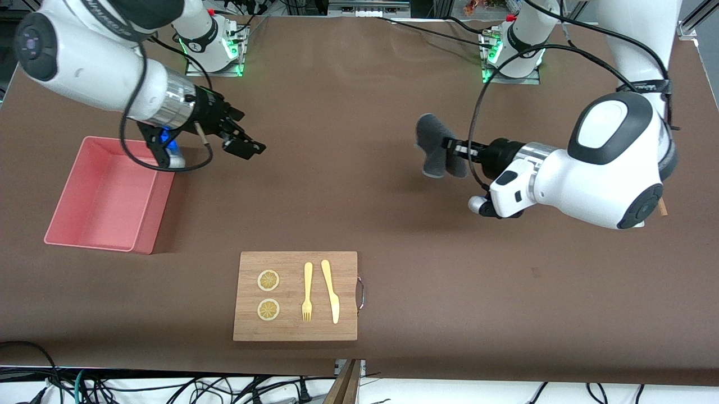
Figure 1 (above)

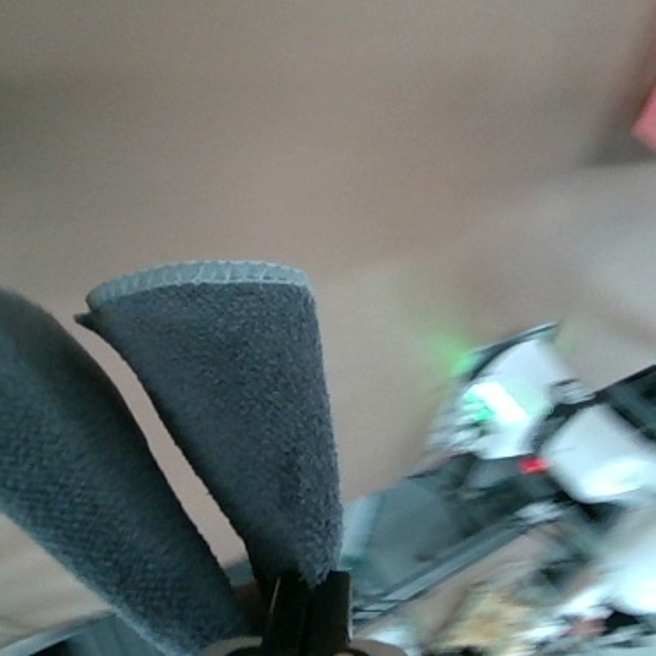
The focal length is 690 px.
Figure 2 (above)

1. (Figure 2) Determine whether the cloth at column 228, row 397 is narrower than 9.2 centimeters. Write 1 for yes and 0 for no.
1
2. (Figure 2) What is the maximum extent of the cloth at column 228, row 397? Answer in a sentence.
The longest visible dimension of the cloth at column 228, row 397 is 7 centimeters.
